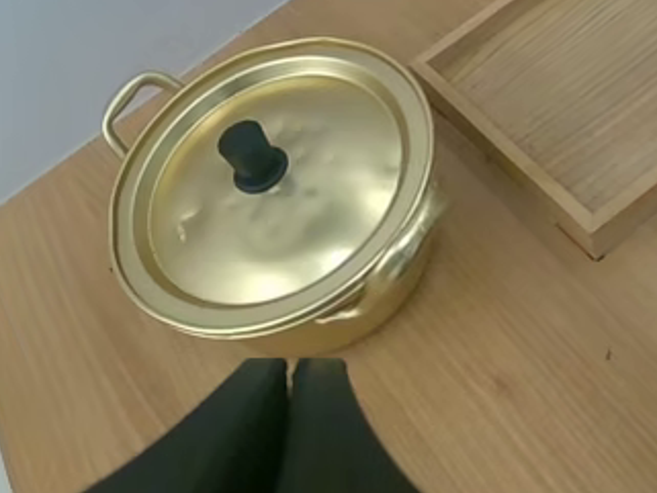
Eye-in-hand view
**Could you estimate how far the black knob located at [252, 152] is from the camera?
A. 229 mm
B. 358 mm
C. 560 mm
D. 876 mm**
B

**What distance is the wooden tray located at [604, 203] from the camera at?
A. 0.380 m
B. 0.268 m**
A

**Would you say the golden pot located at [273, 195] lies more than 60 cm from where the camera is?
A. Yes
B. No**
B

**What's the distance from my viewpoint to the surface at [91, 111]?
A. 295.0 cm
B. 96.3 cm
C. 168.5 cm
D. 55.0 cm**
D

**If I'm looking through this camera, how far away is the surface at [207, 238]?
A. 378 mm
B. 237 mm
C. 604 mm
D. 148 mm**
A

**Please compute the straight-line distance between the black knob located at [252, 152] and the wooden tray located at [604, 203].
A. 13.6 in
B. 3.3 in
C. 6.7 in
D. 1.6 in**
C

